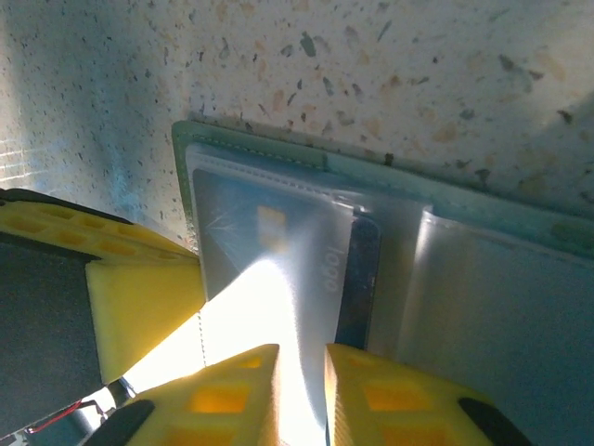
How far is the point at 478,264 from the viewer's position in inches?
2.48

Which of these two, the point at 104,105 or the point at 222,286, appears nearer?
the point at 222,286

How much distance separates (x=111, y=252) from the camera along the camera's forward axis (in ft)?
0.347

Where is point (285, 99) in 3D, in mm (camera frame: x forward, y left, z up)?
(84, 3, 30)

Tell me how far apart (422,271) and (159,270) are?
0.072 metres

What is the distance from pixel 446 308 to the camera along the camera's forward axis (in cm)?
6.9

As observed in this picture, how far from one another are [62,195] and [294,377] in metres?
0.199

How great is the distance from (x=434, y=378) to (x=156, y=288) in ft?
0.249

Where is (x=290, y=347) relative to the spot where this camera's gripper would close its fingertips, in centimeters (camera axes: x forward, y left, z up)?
(1.1, 0.4, 0.0)

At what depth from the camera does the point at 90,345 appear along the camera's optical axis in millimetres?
93

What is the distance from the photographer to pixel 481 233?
6.1cm

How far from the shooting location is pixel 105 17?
0.402 feet

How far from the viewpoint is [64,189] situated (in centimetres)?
22.0

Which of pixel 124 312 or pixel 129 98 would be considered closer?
pixel 124 312

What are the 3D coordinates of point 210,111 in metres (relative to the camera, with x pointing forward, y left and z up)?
(0.104, 0.025, 0.033)

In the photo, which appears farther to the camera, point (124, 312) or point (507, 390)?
point (124, 312)

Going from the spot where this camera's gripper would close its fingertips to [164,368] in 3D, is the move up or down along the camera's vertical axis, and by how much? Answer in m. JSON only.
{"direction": "down", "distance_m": 0.047}

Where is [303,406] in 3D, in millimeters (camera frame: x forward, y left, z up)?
(114, -1, -57)

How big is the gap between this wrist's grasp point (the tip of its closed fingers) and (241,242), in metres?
0.035

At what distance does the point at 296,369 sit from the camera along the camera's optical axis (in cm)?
10.8

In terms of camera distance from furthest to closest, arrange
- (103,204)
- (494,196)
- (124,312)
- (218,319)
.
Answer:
(103,204)
(218,319)
(124,312)
(494,196)

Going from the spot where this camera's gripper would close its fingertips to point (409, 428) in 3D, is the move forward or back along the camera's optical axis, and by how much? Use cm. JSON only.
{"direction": "back", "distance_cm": 3.5}

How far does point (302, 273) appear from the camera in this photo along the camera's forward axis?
0.090 m

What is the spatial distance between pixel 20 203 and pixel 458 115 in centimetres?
12.6

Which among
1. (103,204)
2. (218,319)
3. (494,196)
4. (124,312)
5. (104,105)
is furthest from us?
(103,204)

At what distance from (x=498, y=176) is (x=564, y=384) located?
3.7 cm

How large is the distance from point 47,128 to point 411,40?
213mm
